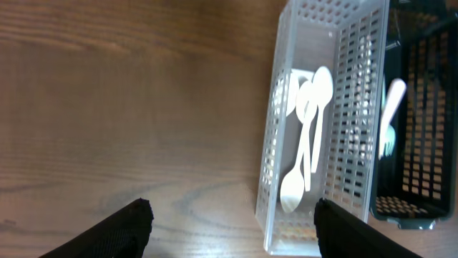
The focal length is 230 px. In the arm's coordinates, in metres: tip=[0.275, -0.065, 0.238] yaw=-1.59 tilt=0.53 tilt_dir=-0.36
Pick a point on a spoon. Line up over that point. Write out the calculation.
Spoon: pixel (305, 112)
Where the gripper would land: (196, 159)
Error right in the image: about 0.170 m
Error up in the image: about 0.073 m
Image right, in the arm's axes = (cos(yaw), sin(yaw)) = (cos(-1.59), sin(-1.59)) = (-0.019, -1.000)
Image up, in the arm's axes = (-sin(yaw), cos(yaw)) = (1.000, -0.019)
Move = error right * image right + error up * image up = 0.170 * (-0.019, -1.000) + 0.073 * (1.000, -0.019) = (0.070, -0.171) m
Target = tip + move = (0.275, -0.065) + (0.070, -0.171) = (0.345, -0.236) m
Length of the move = sqrt(0.070^2 + (-0.171)^2) = 0.185 m
Lined up before moving (within 0.02 m)? 0.185 >= 0.02, so no
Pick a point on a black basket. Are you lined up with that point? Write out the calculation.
Black basket: pixel (412, 198)
Where the gripper would land: (196, 159)
Error right in the image: about 0.331 m
Error up in the image: about -0.060 m
Image right, in the arm's axes = (cos(yaw), sin(yaw)) = (cos(-1.59), sin(-1.59)) = (-0.019, -1.000)
Image up, in the arm's axes = (-sin(yaw), cos(yaw)) = (1.000, -0.019)
Move = error right * image right + error up * image up = 0.331 * (-0.019, -1.000) + (-0.060) * (1.000, -0.019) = (-0.066, -0.330) m
Target = tip + move = (0.275, -0.065) + (-0.066, -0.330) = (0.209, -0.395) m
Length of the move = sqrt((-0.066)^2 + (-0.330)^2) = 0.337 m
Lined up (within 0.02 m)? 0.337 >= 0.02, so no
